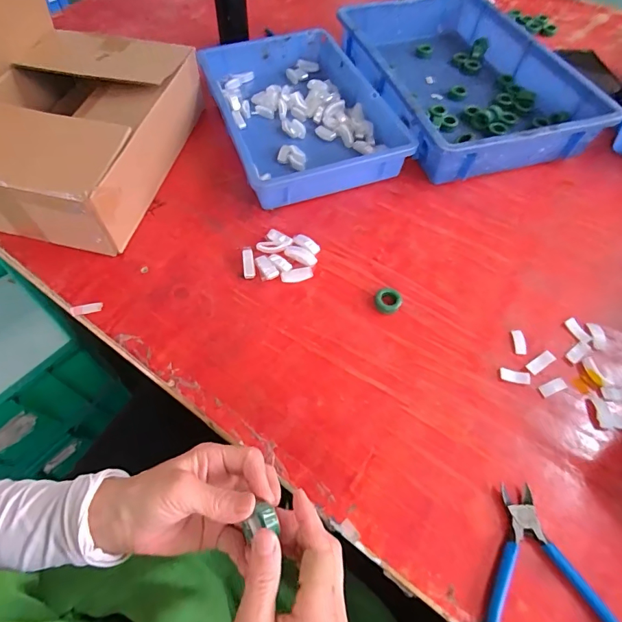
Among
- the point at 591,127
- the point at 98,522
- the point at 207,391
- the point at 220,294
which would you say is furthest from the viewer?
the point at 591,127

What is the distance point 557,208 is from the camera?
2.002 feet

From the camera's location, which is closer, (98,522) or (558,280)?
(98,522)

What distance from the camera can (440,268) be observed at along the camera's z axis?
0.541m

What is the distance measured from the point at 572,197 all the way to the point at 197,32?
836mm

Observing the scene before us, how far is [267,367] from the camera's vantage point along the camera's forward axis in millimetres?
457

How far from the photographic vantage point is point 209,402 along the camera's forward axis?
1.445ft

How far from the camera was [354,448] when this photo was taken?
42.5 cm

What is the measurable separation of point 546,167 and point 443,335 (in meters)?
0.364

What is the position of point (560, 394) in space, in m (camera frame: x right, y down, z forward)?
(0.260, 0.085, 0.464)

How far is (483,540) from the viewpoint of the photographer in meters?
0.397

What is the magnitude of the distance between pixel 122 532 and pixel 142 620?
0.103 meters

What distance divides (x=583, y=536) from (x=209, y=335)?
1.327 feet

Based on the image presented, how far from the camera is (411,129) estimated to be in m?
0.620

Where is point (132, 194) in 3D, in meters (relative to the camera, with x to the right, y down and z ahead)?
(-0.235, -0.154, 0.511)

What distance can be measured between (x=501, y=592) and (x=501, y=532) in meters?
0.046

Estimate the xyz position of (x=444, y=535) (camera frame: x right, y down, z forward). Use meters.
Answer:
(0.117, 0.199, 0.397)

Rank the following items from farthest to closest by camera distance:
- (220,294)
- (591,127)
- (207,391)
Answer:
1. (591,127)
2. (220,294)
3. (207,391)

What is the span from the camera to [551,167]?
65.0cm

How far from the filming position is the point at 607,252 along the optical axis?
576 millimetres

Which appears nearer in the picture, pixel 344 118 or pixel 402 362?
pixel 402 362

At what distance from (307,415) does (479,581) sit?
198 millimetres
